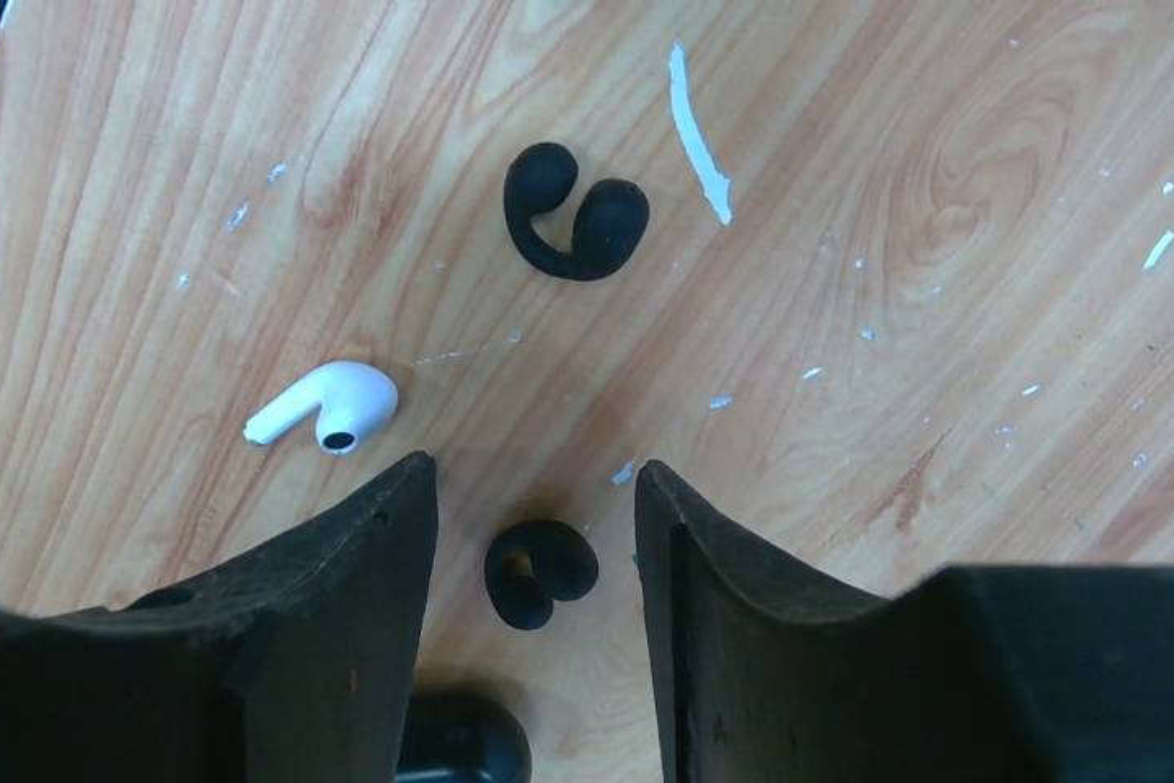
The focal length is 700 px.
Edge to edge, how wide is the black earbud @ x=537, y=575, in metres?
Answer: The estimated width of the black earbud @ x=537, y=575 is 0.026 metres.
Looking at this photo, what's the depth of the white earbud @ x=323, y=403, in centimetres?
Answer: The depth of the white earbud @ x=323, y=403 is 14.0 centimetres.
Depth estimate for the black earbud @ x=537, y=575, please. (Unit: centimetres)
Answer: The camera sees the black earbud @ x=537, y=575 at a depth of 15.5 centimetres.
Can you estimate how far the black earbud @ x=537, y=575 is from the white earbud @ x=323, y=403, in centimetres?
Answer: Measured point to point, the white earbud @ x=323, y=403 and the black earbud @ x=537, y=575 are 5.9 centimetres apart.
